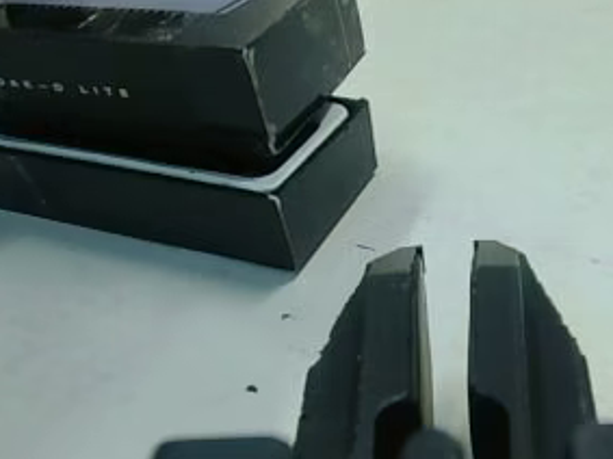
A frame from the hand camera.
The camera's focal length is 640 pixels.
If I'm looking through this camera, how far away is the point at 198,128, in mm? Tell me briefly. The depth of the point at 198,128 is 161 mm.
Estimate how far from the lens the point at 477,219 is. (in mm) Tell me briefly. The point at 477,219 appears at a camera distance of 165 mm.
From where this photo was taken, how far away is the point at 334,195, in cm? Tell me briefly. In camera coordinates, the point at 334,195 has a depth of 17.0 cm.
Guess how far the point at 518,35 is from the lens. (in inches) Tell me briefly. The z-distance from the camera to the point at 518,35 is 9.8 in.
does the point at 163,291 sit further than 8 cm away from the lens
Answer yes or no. Yes.
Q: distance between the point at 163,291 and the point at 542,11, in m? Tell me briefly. Measured point to point, the point at 163,291 and the point at 542,11 are 0.196 m apart.
